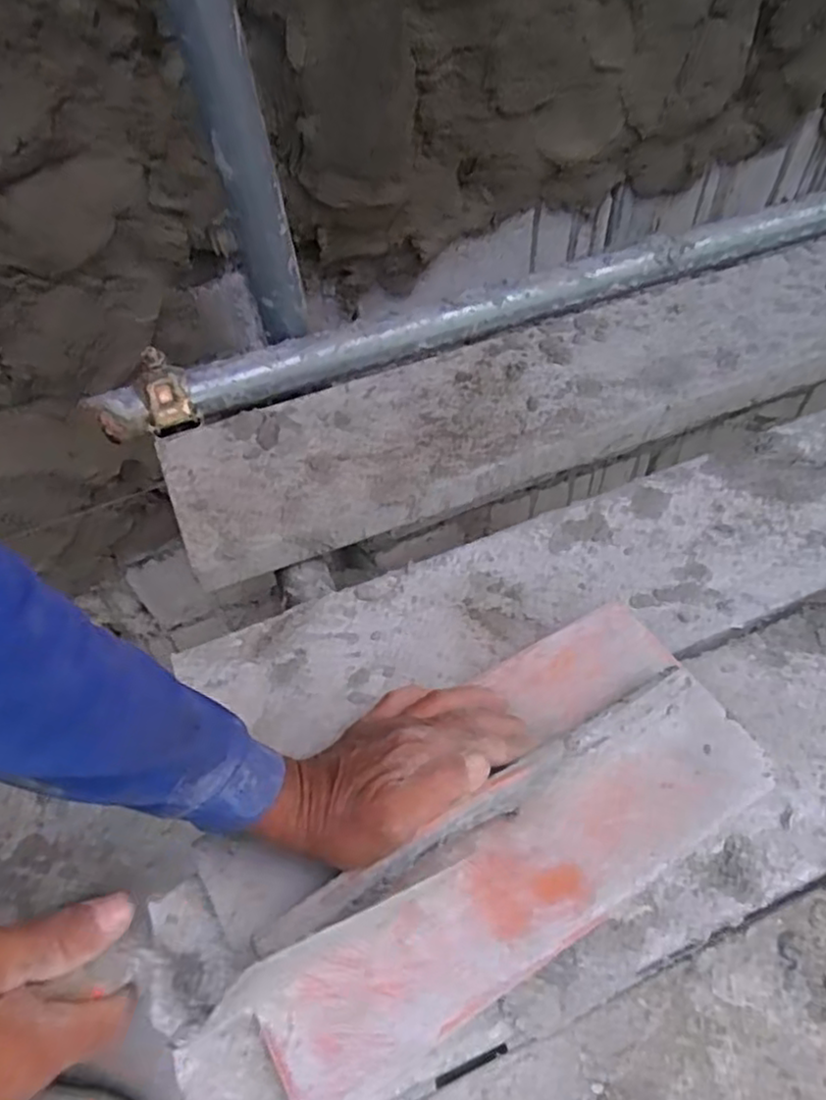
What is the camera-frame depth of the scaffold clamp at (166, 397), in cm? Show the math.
Opposite edges: (149, 346), (176, 434)
True size across the view: about 8.6 cm
Apparent size = sqrt((176 - 149)^2 + (434 - 346)^2) = 92 px
Focal length: about 710 px
Distance = focal length * true size / apparent size = 710 * 8.6 / 92 = 66.4 cm
